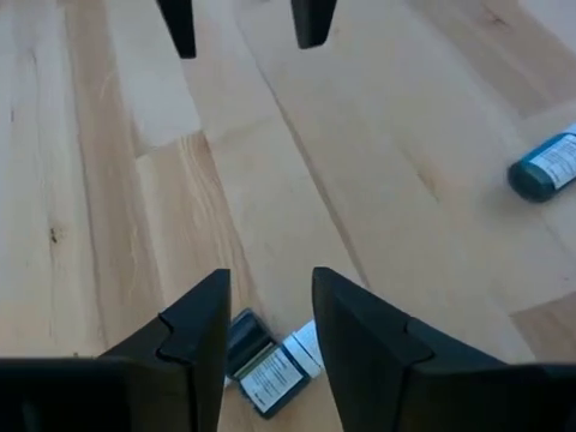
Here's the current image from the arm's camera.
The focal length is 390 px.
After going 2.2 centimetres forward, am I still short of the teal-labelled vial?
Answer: yes
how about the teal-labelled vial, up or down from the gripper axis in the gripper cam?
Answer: up
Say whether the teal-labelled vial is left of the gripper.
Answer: no
